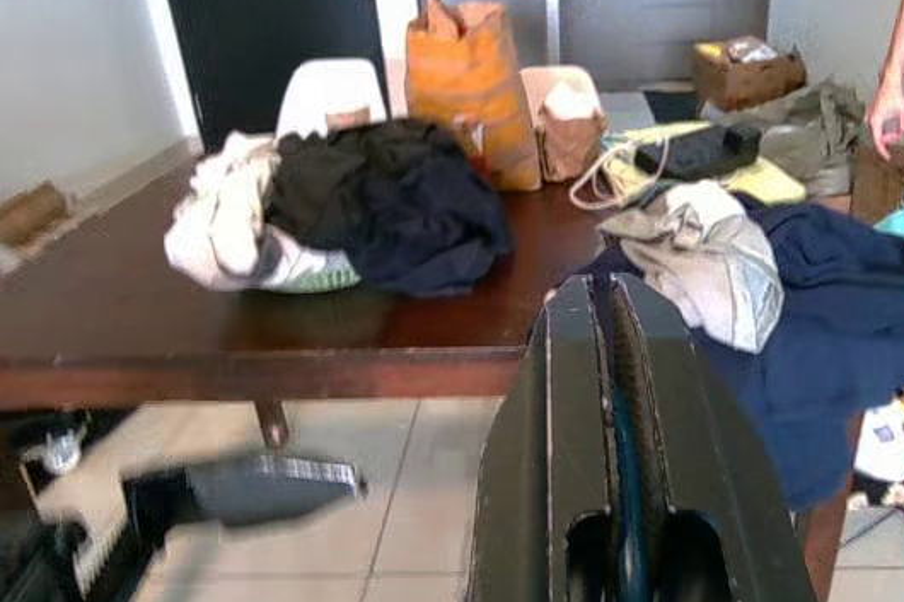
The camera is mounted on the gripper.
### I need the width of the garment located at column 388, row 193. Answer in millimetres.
269 mm

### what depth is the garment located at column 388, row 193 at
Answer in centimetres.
77.2 cm

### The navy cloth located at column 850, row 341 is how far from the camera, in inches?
25.0 in

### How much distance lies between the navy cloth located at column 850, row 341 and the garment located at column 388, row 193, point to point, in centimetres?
50.4 cm

